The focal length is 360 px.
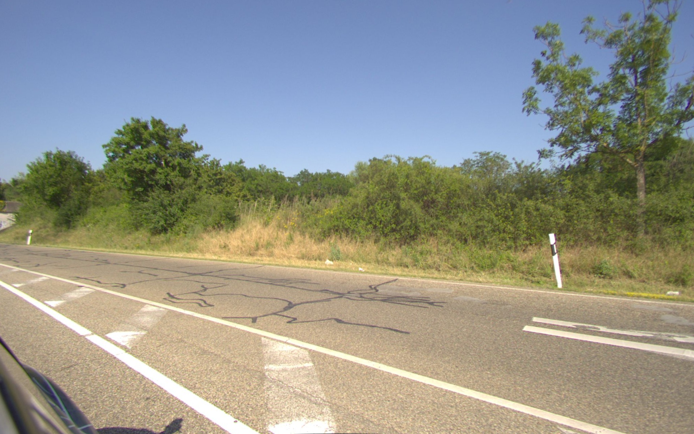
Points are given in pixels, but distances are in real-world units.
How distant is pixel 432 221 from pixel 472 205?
1525mm

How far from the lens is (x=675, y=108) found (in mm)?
8891

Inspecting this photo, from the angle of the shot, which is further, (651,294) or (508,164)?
(508,164)

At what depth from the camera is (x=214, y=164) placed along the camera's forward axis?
151 ft

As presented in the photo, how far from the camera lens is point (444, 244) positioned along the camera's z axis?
40.3ft

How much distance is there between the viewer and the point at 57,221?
32.5 meters

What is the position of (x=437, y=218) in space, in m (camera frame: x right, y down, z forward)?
(3.60, 0.09, 13.53)

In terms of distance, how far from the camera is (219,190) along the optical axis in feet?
154

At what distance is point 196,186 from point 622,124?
22.6 meters

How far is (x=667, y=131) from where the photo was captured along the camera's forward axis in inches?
393

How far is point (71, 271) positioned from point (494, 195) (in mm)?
14522

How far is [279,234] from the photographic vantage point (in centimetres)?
1733

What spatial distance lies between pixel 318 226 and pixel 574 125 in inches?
367

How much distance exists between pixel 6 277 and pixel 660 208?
18076mm

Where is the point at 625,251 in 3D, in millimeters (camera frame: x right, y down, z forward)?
(7305, 881, 9279)

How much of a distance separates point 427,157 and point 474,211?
3361 millimetres

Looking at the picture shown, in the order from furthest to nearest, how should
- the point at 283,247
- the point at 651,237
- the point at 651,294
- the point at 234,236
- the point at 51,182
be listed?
1. the point at 51,182
2. the point at 234,236
3. the point at 283,247
4. the point at 651,237
5. the point at 651,294

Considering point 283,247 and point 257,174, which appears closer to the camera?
point 283,247

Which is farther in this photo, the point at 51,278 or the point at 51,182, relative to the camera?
the point at 51,182

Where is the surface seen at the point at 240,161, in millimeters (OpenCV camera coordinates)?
(-17144, -8999, 61093)

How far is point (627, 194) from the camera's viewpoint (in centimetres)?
950

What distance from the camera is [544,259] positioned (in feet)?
32.4

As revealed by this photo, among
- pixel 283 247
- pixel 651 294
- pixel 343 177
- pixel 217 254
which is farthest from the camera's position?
pixel 343 177
